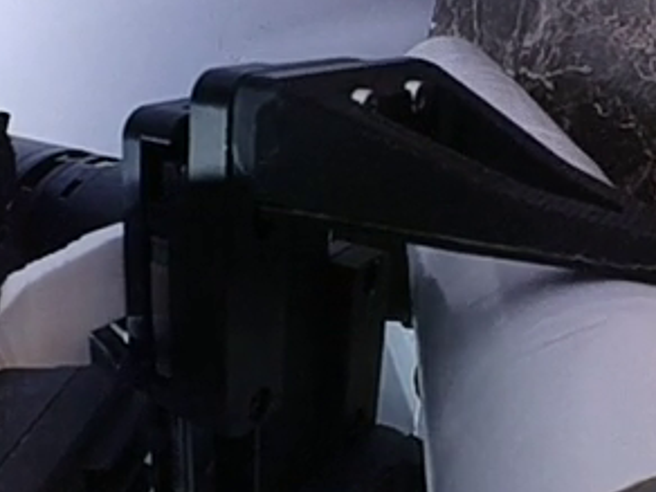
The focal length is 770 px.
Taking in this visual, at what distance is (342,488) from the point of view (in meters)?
0.170

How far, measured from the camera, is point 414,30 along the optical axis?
635 millimetres

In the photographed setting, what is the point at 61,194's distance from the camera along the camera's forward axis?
0.179 metres

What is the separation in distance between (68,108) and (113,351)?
0.534 metres

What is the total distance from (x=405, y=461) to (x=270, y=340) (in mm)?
55

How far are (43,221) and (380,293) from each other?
0.273ft

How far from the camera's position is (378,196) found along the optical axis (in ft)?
0.399

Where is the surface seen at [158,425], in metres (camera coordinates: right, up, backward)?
(-0.035, -0.037, -0.152)

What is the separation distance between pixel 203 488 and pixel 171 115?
3.15 inches

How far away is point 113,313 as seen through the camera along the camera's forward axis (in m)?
0.158

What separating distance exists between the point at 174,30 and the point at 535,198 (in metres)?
0.550

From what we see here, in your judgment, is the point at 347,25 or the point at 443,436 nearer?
the point at 443,436

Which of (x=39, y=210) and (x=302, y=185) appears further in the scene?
(x=39, y=210)

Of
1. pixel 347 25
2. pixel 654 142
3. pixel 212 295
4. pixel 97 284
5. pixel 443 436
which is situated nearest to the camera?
pixel 443 436

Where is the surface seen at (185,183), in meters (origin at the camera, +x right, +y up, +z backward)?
(-0.025, 0.011, -0.133)

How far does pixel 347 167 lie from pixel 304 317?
53 millimetres

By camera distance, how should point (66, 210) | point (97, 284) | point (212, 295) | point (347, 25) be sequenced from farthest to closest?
point (347, 25)
point (66, 210)
point (97, 284)
point (212, 295)

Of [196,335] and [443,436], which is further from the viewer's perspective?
[196,335]

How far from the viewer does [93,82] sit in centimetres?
62.9

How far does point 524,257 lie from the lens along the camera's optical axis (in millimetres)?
123

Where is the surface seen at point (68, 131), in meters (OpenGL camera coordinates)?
(-0.227, 0.100, -0.644)

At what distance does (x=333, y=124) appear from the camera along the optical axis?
0.394 ft

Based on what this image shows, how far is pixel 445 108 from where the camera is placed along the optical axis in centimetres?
15.0
